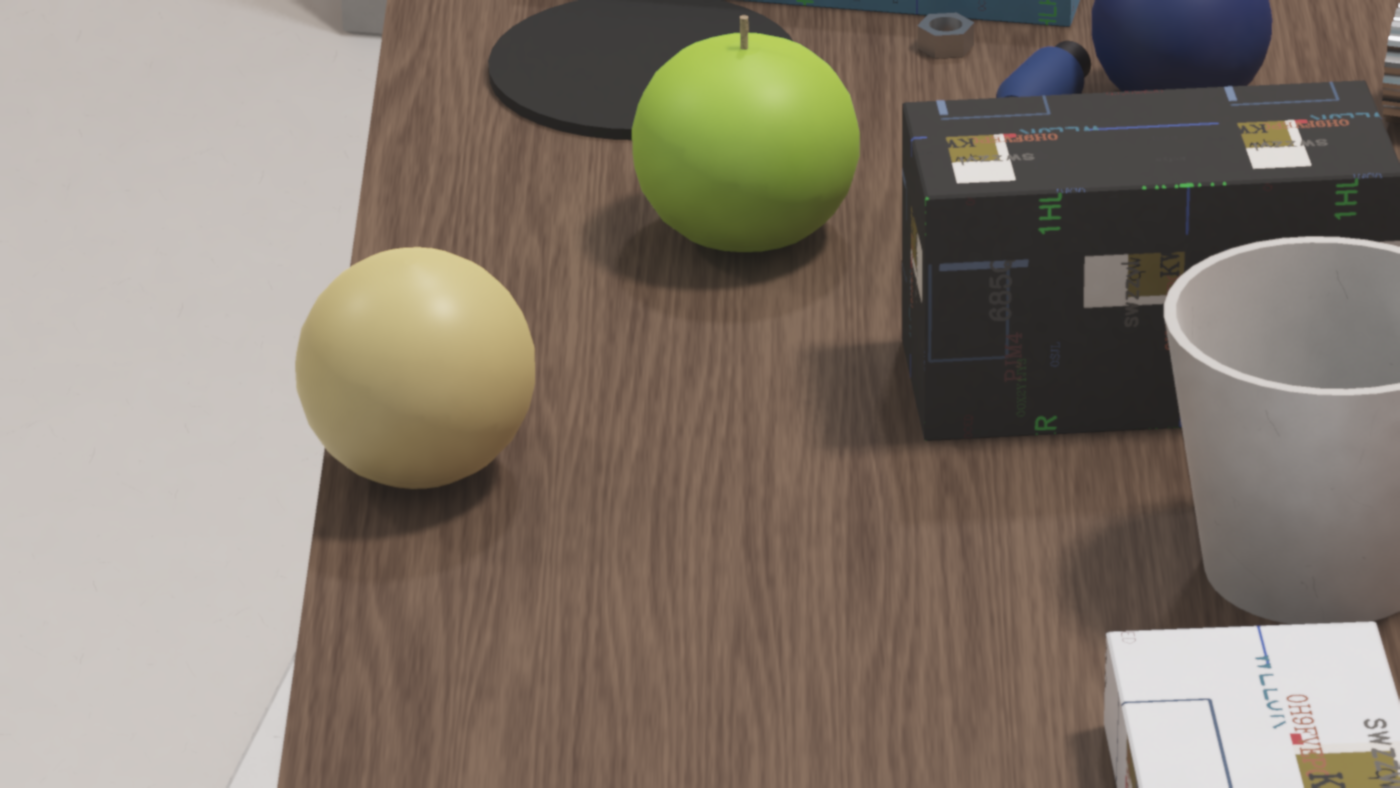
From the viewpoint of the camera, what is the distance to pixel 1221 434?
1392mm

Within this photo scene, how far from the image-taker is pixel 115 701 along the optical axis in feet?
8.246

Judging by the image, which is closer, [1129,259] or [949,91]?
[1129,259]

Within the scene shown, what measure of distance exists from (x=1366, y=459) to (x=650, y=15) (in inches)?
16.94

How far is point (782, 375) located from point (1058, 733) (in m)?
0.202

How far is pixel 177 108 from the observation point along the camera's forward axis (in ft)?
10.029

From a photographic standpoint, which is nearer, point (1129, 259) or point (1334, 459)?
point (1334, 459)

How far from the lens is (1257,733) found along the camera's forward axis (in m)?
1.320

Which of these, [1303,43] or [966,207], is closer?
[966,207]

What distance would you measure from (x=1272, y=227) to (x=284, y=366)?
1.366 metres

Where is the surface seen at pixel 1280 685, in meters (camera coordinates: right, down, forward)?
(0.146, 0.073, 1.339)

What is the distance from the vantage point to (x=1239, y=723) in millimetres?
1324

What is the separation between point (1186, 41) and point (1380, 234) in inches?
7.07

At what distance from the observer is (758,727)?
1379 mm

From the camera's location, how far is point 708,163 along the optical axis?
1569 mm

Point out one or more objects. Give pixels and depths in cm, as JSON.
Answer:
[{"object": "ball", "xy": [415, 368], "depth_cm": 144.6}, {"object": "nut", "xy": [945, 35], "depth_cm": 171.5}]

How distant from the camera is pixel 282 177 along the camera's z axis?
2980mm

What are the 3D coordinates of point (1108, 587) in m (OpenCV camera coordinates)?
(0.110, 0.052, 1.436)
